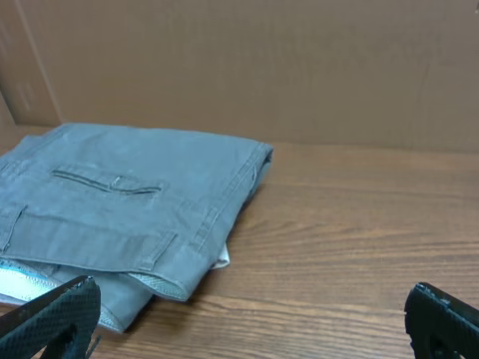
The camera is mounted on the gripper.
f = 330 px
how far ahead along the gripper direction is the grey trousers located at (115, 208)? Something like 19.6 cm.
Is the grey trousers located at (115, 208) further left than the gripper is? Yep.
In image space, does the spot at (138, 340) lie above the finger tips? Nope.
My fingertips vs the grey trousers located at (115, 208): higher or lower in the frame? The fingertips are lower in the frame.
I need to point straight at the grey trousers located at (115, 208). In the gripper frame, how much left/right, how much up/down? It's 13.5 cm to the left and 8.9 cm down in the gripper's frame.
